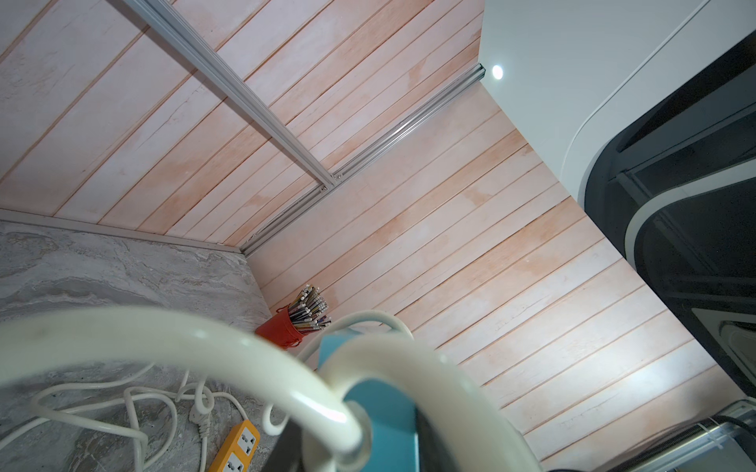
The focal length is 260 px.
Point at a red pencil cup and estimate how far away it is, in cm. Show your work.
Location: (277, 330)
Opposite edges: (270, 319), (294, 346)
Size in the image = √((294 − 270)² + (346 − 319)²) = 36 px
True size ≈ 9.3 cm
Depth = focal length × true size ÷ size in the image = 260 × 9.3 ÷ 36 = 67.2 cm
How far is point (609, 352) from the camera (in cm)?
67.6
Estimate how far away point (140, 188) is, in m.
0.520
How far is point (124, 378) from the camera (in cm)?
40.7
